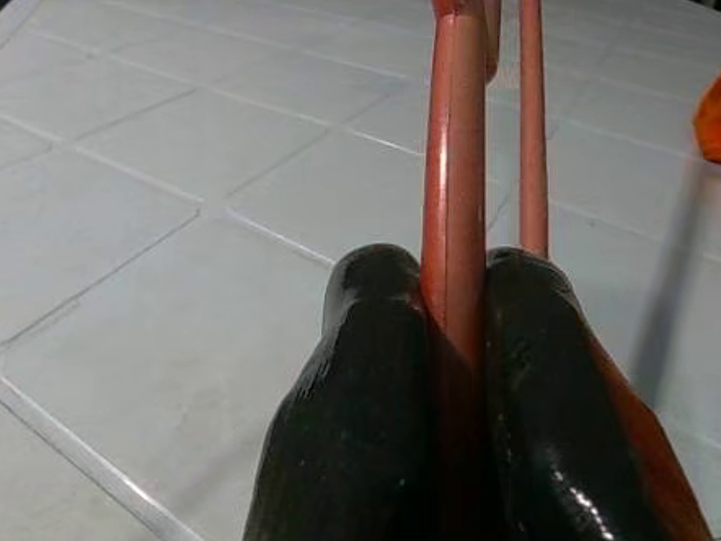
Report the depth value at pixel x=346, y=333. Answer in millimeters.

71

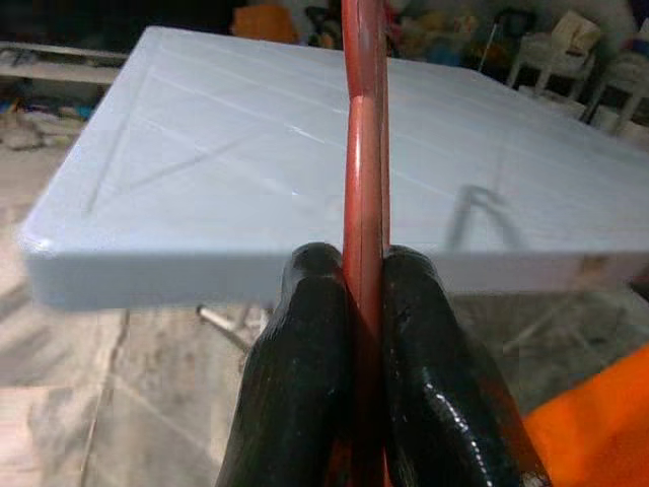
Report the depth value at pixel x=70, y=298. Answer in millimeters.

185

